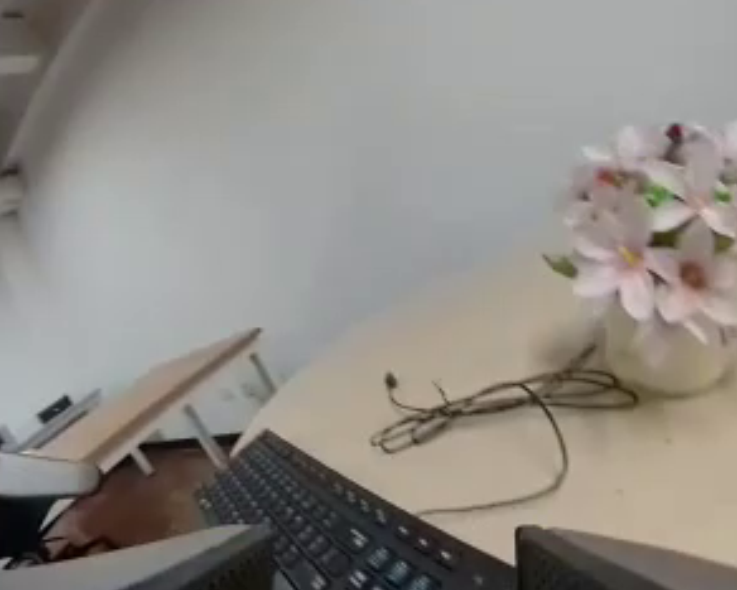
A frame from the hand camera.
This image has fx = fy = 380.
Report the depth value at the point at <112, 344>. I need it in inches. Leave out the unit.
105.0
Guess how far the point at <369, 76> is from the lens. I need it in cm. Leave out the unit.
131.7
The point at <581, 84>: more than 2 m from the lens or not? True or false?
false
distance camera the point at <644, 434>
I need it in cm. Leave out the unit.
22.5
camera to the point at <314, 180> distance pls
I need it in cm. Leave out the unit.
156.3
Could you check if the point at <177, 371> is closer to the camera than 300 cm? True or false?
true
